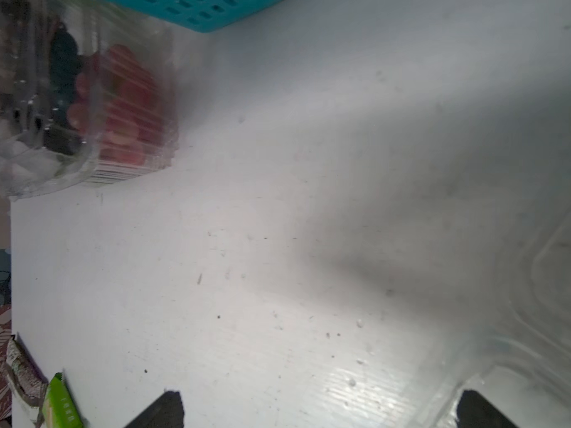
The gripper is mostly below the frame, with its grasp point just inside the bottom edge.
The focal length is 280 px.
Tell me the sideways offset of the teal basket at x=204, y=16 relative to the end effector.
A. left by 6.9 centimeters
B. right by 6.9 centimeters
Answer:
A
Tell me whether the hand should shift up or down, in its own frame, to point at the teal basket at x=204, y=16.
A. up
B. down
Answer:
A
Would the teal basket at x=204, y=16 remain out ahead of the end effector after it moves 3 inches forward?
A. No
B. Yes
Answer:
B
